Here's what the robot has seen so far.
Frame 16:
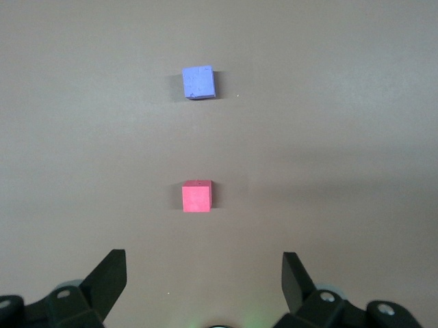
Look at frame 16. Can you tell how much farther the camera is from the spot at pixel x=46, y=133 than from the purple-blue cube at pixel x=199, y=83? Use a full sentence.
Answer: Subtracting the depth of the purple-blue cube at pixel x=199, y=83 from that of the spot at pixel x=46, y=133 gives 8.7 centimetres.
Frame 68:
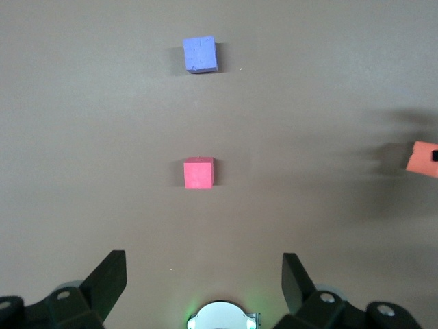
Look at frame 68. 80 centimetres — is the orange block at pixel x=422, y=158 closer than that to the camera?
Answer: Yes
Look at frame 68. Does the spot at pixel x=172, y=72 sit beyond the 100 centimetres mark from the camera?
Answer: No
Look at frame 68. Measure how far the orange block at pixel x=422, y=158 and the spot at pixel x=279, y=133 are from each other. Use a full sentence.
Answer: Going straight from the orange block at pixel x=422, y=158 to the spot at pixel x=279, y=133 covers 29.7 centimetres.
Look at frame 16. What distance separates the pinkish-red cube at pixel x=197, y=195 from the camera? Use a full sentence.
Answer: The pinkish-red cube at pixel x=197, y=195 appears at a camera distance of 58.0 centimetres.
